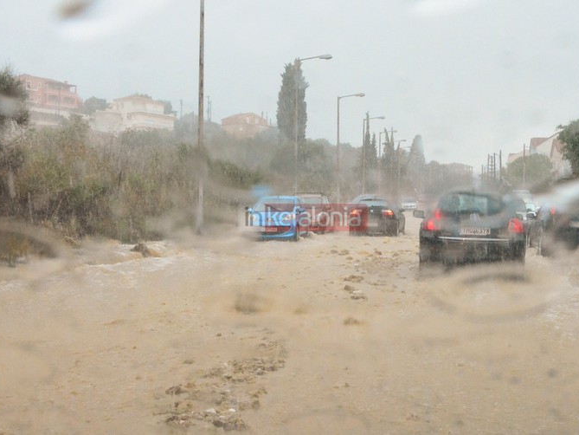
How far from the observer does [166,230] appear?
1787cm

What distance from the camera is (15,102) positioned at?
483 inches

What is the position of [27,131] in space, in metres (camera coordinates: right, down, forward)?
(-5.09, -1.67, 12.49)

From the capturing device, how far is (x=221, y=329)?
7.01 m

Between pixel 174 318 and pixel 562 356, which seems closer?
pixel 562 356

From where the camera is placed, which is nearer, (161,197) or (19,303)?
(19,303)

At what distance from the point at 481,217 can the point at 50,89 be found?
5447cm

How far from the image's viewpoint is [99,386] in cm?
495

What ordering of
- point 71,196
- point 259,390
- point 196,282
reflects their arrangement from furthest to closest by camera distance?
point 71,196 → point 196,282 → point 259,390

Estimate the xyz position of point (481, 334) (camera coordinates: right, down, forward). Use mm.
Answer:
(2031, 1231, 6697)

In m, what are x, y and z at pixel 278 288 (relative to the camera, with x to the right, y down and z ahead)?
(-0.18, 1.11, 10.06)

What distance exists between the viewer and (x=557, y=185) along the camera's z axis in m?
27.0

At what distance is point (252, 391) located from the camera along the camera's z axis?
475 centimetres

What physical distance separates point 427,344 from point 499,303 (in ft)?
8.94

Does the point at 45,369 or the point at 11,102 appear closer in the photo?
the point at 45,369

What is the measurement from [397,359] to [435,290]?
13.6 ft

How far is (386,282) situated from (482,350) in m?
4.64

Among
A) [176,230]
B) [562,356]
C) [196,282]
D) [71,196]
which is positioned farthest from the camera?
[176,230]

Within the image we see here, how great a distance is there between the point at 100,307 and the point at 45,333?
5.14 ft

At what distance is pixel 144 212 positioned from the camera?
57.0ft

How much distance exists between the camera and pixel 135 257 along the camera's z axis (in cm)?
1315

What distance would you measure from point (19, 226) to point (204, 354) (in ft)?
25.1

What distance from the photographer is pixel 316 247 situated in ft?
57.1
